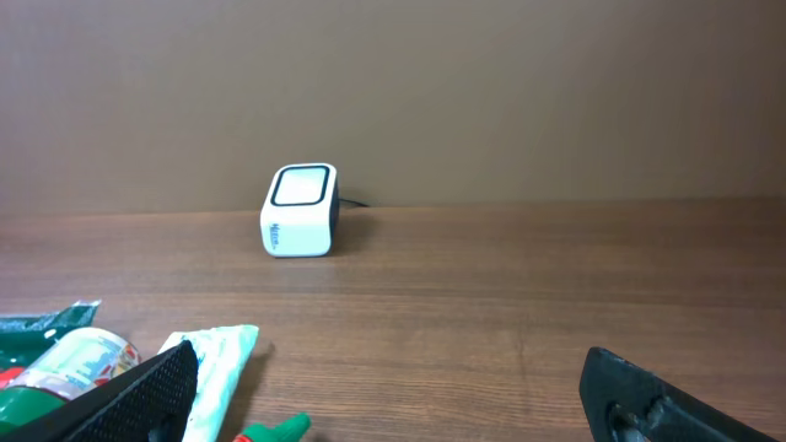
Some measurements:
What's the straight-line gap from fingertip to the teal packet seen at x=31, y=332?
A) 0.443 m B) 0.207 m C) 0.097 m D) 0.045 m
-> A
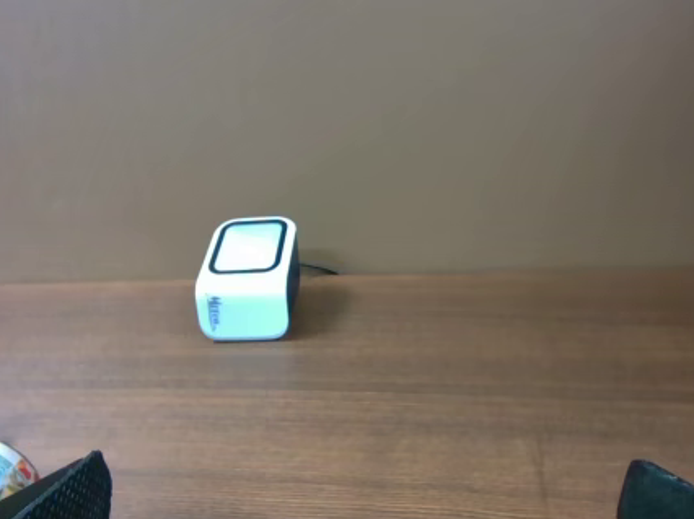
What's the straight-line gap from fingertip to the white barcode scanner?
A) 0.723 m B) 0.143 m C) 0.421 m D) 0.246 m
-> C
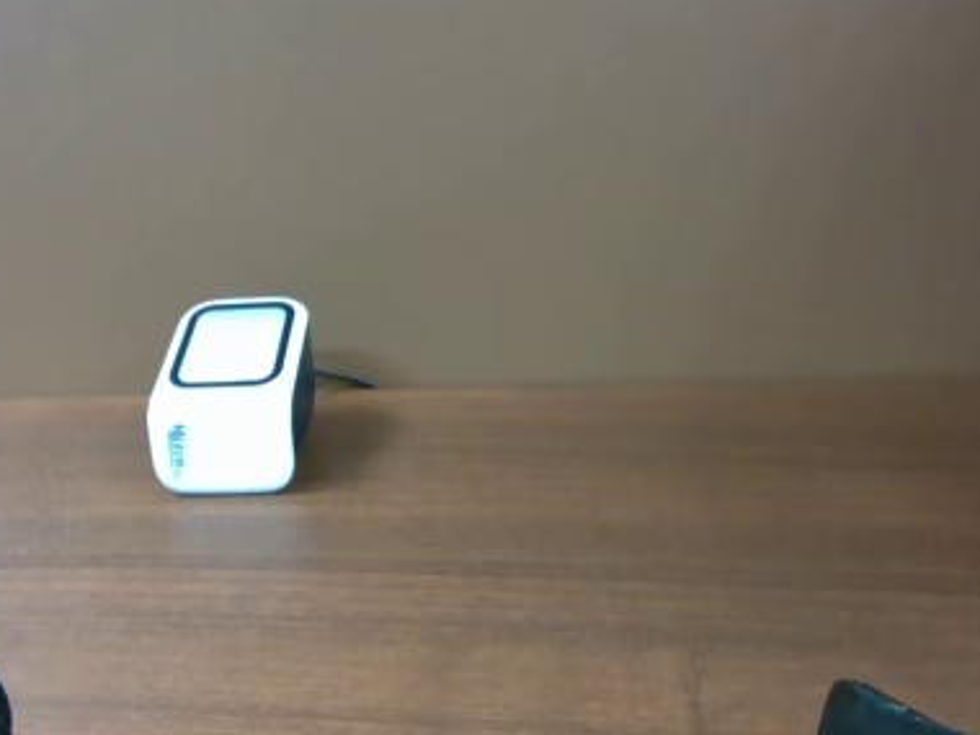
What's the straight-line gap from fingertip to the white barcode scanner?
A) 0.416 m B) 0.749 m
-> A
